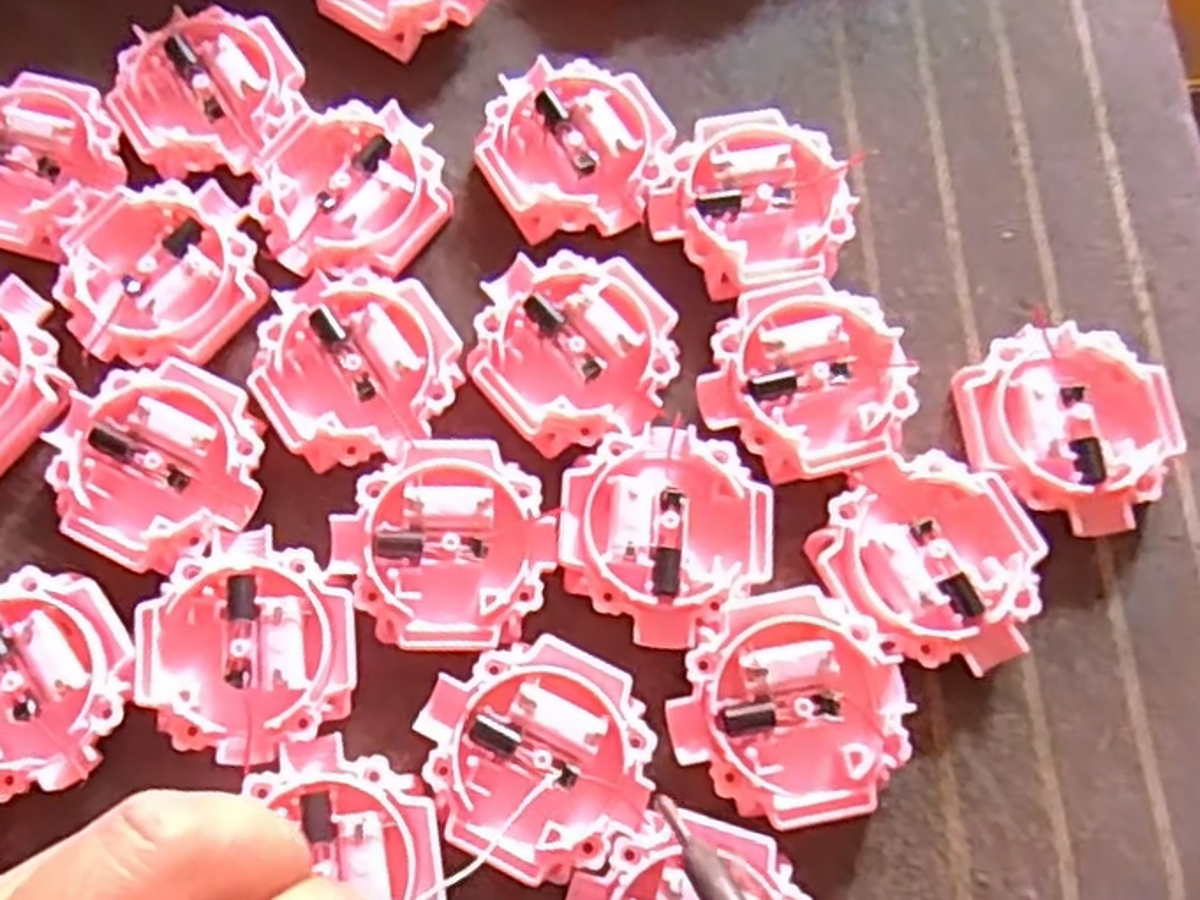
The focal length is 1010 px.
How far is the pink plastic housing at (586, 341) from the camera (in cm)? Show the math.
Endpoints: (466, 359), (679, 359)
True span ≈ 5.7 cm
Apparent span = 679 - 466 = 213 px
Depth = focal length * true span / apparent span = 1010 * 5.7 / 213 = 27.0 cm
